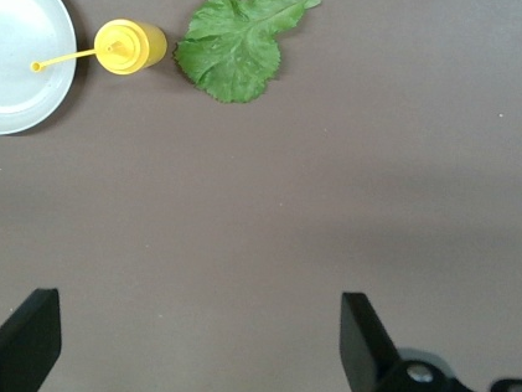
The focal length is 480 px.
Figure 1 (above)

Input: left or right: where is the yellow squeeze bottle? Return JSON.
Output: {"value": "left"}
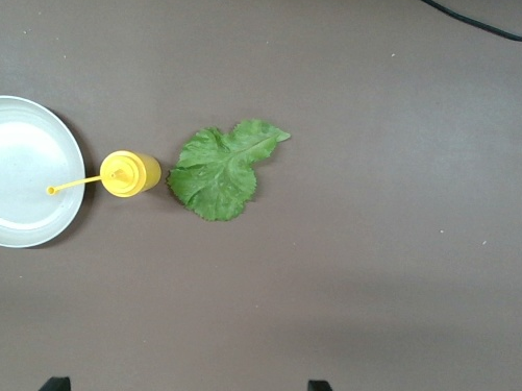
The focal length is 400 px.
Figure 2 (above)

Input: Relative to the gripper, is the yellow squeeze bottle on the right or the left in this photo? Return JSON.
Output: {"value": "left"}
